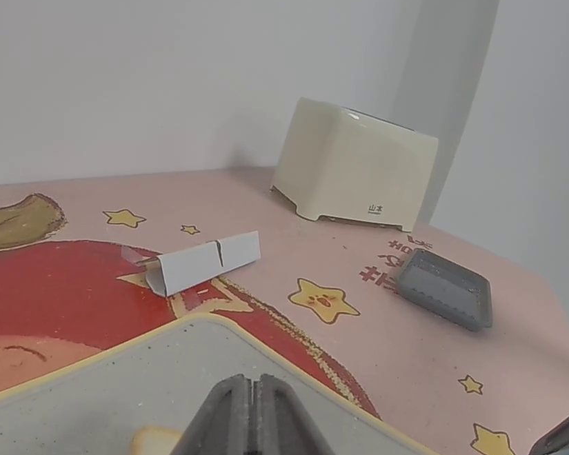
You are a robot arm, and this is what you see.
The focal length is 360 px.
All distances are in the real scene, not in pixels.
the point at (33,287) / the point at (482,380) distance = 13 inches
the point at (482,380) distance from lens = 10 inches
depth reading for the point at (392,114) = 55 inches
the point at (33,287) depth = 8 inches
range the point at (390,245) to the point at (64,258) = 16 inches
